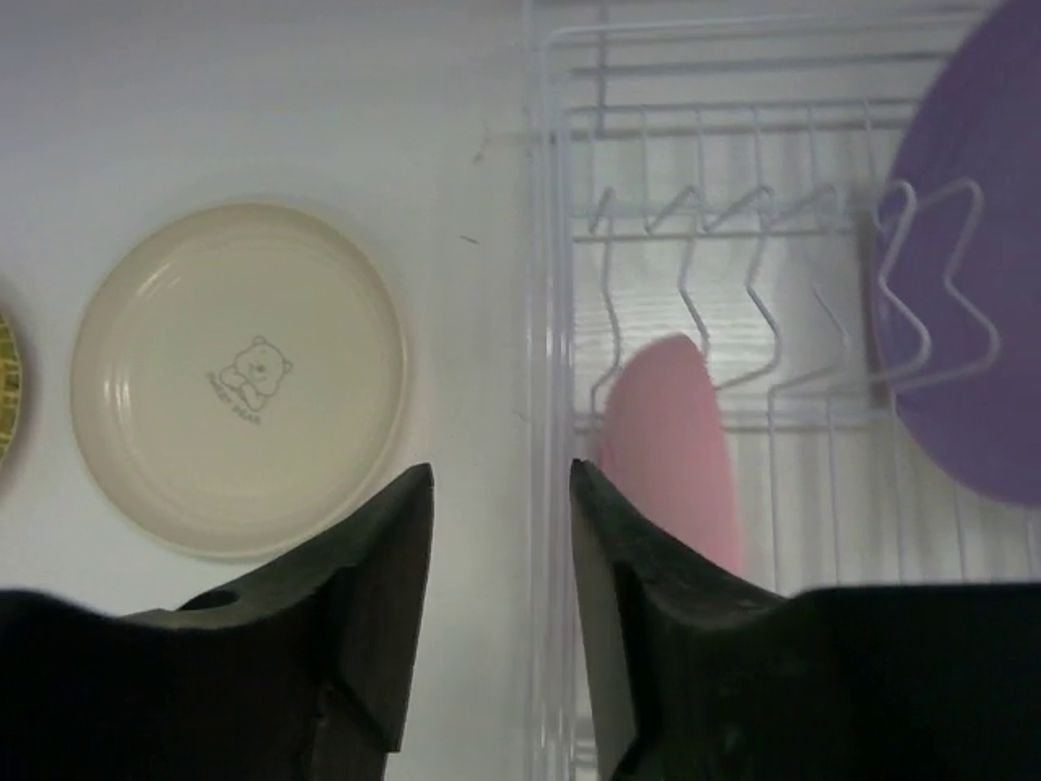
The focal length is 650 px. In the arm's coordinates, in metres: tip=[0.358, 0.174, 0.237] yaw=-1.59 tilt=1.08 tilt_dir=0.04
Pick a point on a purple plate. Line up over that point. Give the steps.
Purple plate: pixel (973, 130)
Going straight down, the gripper lands at: (556, 507)
Error right in the picture ≈ 0.186 m
Error up in the picture ≈ 0.151 m
Picture right, in the arm's axes = (cos(yaw), sin(yaw)) = (cos(-1.59), sin(-1.59)) = (-0.019, -1.000)
Picture up, in the arm's axes = (-sin(yaw), cos(yaw)) = (1.000, -0.019)
Move = error right · picture right + error up · picture up = 0.186 · (-0.019, -1.000) + 0.151 · (1.000, -0.019) = (0.147, -0.189) m
Goal = tip + move = (0.358, 0.174) + (0.147, -0.189) = (0.505, -0.015) m
Distance to move = √(0.147² + (-0.189)²) = 0.239 m
Lined up before the move (within 0.02 m)? 0.239 ≥ 0.02, so no
